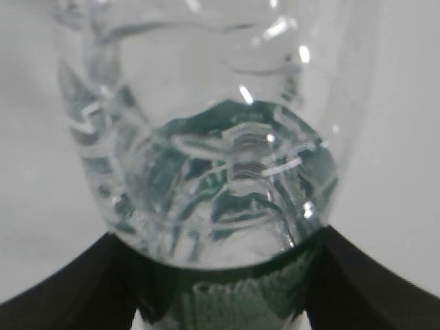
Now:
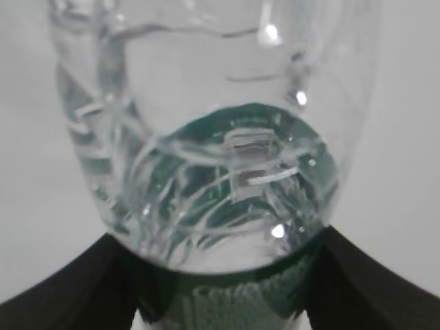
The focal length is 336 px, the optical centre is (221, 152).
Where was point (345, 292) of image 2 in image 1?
on the gripper
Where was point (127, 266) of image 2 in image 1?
on the gripper
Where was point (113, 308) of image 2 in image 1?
on the gripper
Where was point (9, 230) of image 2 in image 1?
hidden
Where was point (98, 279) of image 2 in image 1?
on the gripper
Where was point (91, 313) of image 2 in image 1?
on the gripper
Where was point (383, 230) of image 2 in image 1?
out of view
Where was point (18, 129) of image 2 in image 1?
[83, 193]
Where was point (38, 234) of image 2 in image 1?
hidden
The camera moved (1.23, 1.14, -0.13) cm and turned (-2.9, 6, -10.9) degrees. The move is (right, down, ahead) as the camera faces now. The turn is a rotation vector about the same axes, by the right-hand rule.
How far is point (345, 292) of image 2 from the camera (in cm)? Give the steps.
Same point in image 1: it moves with the camera, so can't triangulate
Depth ≈ 8.1 cm
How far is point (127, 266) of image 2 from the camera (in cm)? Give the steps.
Same point in image 1: it moves with the camera, so can't triangulate
Depth ≈ 9.7 cm
